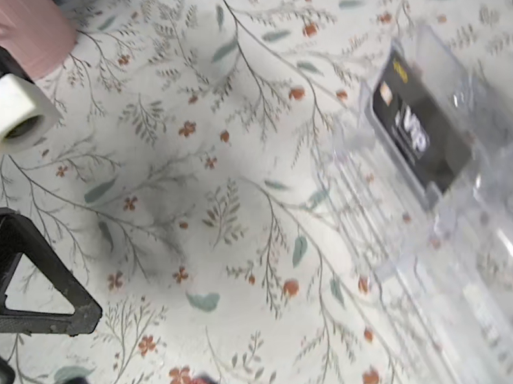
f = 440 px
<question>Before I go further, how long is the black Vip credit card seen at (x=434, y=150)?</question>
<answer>It's about 8 centimetres long.</answer>
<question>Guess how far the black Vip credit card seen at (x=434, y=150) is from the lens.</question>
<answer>The camera is 26 centimetres from the black Vip credit card seen at (x=434, y=150).</answer>
